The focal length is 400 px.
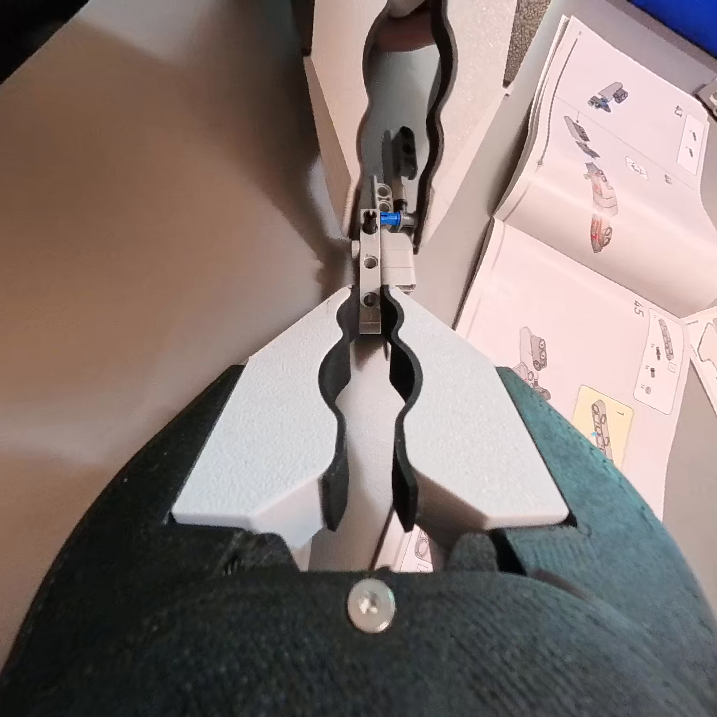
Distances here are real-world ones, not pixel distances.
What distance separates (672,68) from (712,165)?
0.09 meters

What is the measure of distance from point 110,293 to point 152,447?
10.7 centimetres

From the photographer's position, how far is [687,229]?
210 millimetres

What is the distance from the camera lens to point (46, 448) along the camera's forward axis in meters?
0.14

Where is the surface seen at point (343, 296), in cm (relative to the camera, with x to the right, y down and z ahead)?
(-0.4, -1.9, 12.1)

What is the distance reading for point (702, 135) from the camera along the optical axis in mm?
269

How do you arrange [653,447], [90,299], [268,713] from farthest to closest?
[653,447] → [90,299] → [268,713]

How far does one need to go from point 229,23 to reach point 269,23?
0.068 feet

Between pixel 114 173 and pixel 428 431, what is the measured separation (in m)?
0.17

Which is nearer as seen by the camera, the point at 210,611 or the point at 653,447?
the point at 210,611

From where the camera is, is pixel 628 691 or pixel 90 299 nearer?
pixel 628 691

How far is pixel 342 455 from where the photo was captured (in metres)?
0.08

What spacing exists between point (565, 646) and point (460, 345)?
6.4cm

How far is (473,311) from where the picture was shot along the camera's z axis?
0.19m

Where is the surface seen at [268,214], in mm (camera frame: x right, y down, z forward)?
(-41, -66, 179)

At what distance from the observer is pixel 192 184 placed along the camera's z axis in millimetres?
174

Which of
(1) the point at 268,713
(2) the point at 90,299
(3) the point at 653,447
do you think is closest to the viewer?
(1) the point at 268,713

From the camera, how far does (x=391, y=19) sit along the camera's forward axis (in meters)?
0.17

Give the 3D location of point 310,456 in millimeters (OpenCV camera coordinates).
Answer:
(-9, 17, 75)

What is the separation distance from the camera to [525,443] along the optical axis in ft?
0.25

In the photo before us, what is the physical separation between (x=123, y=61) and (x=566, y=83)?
10.13 inches

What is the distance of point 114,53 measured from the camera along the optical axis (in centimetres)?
17.7

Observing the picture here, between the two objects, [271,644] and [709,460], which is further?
[709,460]
